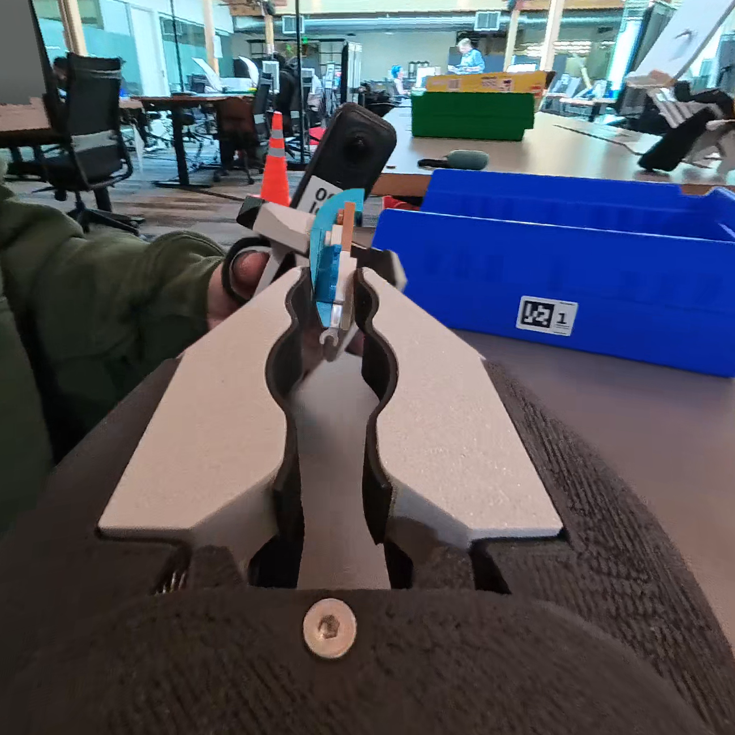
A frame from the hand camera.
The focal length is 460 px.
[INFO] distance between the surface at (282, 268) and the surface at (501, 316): 23.6 centimeters
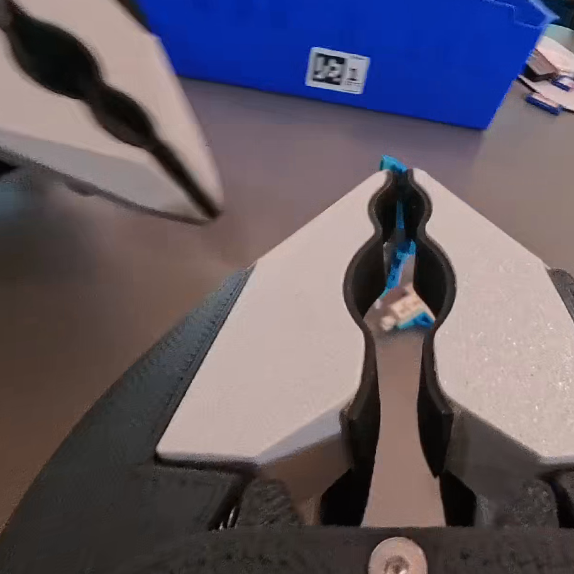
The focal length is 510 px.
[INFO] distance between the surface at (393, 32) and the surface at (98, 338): 25.9 centimeters
